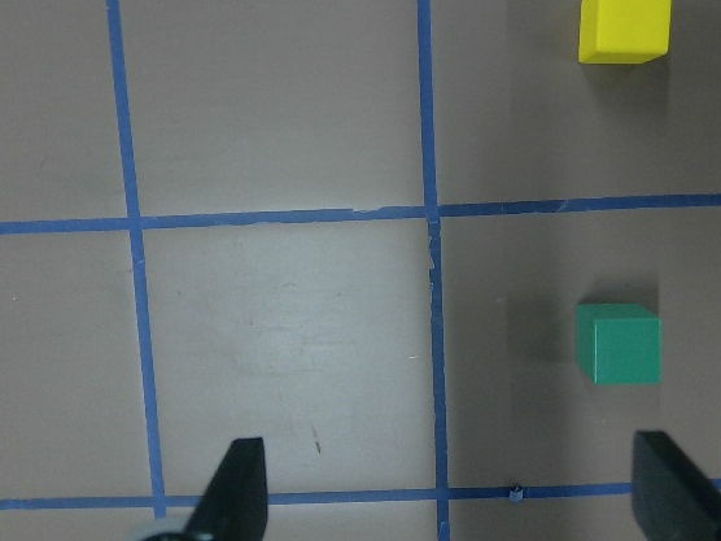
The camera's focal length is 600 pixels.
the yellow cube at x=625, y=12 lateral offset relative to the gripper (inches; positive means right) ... +5.7
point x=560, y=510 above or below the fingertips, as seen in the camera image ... below
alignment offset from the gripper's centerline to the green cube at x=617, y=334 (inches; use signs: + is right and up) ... +5.9, -1.9
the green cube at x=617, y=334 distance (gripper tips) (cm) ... 31.9
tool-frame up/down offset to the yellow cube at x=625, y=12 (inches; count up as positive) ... +7.1
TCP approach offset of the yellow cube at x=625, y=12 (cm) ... 27.1
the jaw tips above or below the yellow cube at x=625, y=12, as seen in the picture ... below
